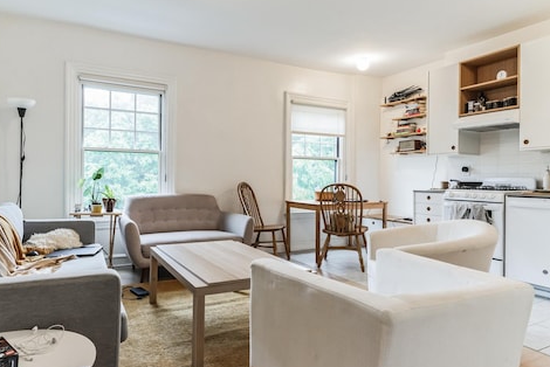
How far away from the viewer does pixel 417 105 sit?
5.17 meters

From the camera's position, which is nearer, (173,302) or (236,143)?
(173,302)

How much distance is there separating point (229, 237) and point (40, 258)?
5.77ft

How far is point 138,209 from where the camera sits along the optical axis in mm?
3740

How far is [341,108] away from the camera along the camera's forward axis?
18.0 feet

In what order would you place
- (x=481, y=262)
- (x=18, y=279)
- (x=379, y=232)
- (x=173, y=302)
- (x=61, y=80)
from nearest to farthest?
1. (x=18, y=279)
2. (x=481, y=262)
3. (x=379, y=232)
4. (x=173, y=302)
5. (x=61, y=80)

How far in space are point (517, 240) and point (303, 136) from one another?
2822 millimetres

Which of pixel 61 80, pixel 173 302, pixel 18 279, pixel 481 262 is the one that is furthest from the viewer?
pixel 61 80

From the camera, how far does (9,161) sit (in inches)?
133

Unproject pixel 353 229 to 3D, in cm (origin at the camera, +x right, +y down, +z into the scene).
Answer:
(89, 53, 418)

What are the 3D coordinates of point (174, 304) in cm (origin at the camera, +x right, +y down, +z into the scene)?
(-82, 98, 288)

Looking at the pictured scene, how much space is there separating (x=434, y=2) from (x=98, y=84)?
3443 mm

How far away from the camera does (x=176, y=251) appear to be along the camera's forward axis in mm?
2668

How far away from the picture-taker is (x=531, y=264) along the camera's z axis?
3381 millimetres

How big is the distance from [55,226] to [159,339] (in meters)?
1.46

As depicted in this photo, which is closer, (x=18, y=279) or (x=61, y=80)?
(x=18, y=279)

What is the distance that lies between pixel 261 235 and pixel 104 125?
237 centimetres

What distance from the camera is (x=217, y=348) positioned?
2160mm

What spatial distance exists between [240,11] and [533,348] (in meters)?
3.45

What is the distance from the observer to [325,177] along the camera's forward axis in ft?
18.0

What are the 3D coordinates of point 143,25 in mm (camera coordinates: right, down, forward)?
(-1370, -1642, 3669)

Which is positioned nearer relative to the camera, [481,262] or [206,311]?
[481,262]

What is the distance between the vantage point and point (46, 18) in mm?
3493
